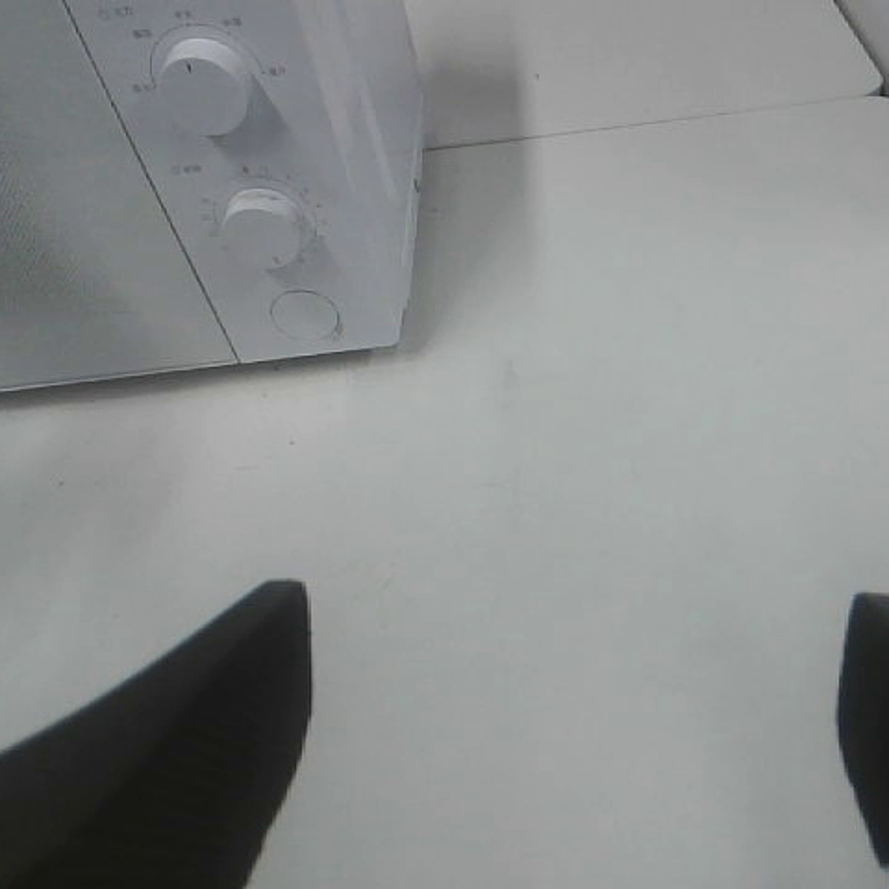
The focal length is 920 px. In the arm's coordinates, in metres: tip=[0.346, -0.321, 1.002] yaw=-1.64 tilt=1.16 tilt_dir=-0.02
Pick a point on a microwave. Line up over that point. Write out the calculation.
Microwave: at (102, 225)
Going straight down, the gripper lands: below the image
Gap right in the image ≈ -0.239 m
Gap up in the image ≈ 0.323 m
Image right, in the arm's axes = (cos(yaw), sin(yaw)) = (cos(-1.64), sin(-1.64)) = (-0.069, -0.998)
Image up, in the arm's axes = (-sin(yaw), cos(yaw)) = (0.998, -0.069)
Move = gap right * image right + gap up * image up = -0.239 * (-0.069, -0.998) + 0.323 * (0.998, -0.069) = (0.339, 0.216) m
New position = tip + move = (0.346, -0.321) + (0.339, 0.216) = (0.685, -0.105) m
Length of the move = sqrt(0.339^2 + 0.216^2) = 0.402 m
Lined up before the move (within 0.02 m)? 0.402 >= 0.02, so no
